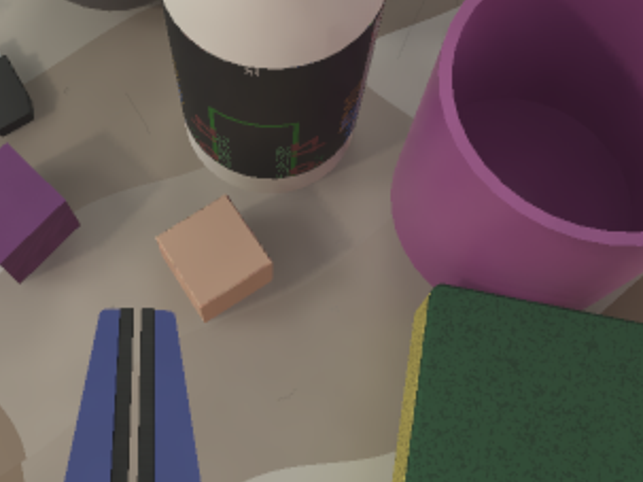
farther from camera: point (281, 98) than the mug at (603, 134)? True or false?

false

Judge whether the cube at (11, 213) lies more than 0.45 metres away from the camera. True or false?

false

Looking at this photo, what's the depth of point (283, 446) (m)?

0.300 metres

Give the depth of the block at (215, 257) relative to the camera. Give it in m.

0.288 metres

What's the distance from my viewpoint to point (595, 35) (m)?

0.281 metres

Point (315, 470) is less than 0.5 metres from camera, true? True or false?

true

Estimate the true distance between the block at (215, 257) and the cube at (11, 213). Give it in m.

0.063 metres

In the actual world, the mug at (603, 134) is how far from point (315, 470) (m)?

0.137 metres

